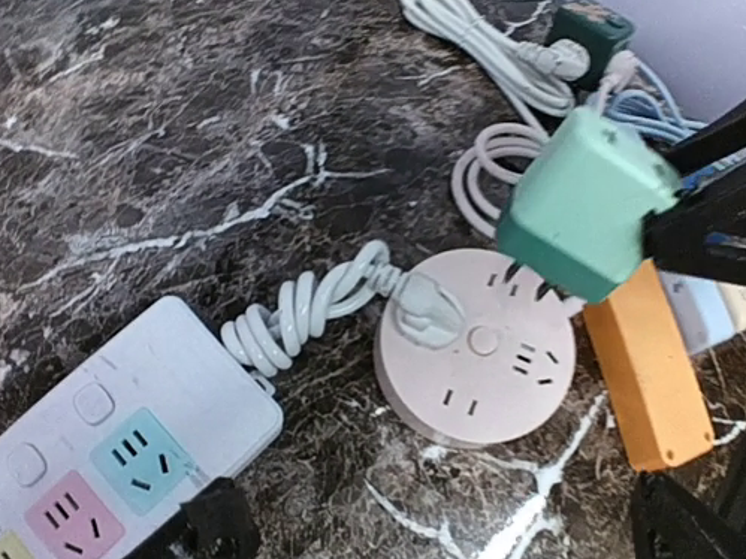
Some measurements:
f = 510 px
Of the two sideways gaps around the socket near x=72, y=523, is the gap to the left border the smaller one?
Answer: Yes.
If a tool sweeps the socket rightward in the camera image, does the socket get closer to the green plug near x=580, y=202?
Answer: Yes.
Reading the picture downward from its upper edge, which comes last, the green plug or the socket?
Answer: The socket.
To get the green plug out of the picture by the longest sideways route, do I slide it left or right?
Answer: Left.
